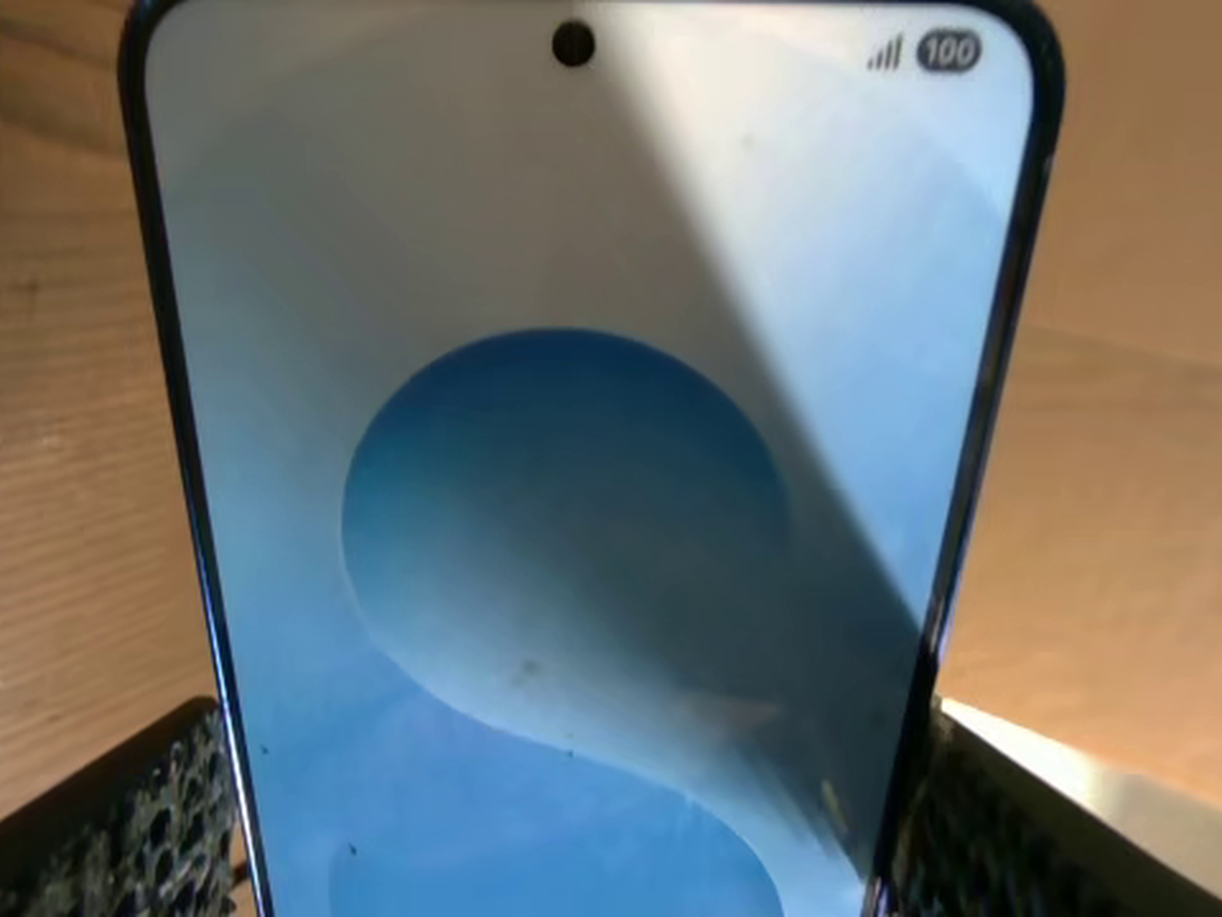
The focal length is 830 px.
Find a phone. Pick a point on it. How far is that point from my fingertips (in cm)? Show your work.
Where the fingertips would meet: at (571, 752), depth ≈ 9.5 cm
Phone: at (591, 250), depth ≈ 7.3 cm
Forward = object depth − fingertip depth = 7.3 − 9.5 = -2.2 cm
Right of the fingertips ≈ 0.2 cm
Down from the fingertips ≈ -5.2 cm
Straight-line distance = √(forward² + right² + down²) = √((-2.2)² + 0.2² + (-5.2)²) = 5.6 cm
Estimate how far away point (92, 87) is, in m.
0.174
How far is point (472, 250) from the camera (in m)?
0.073
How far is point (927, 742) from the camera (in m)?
0.085
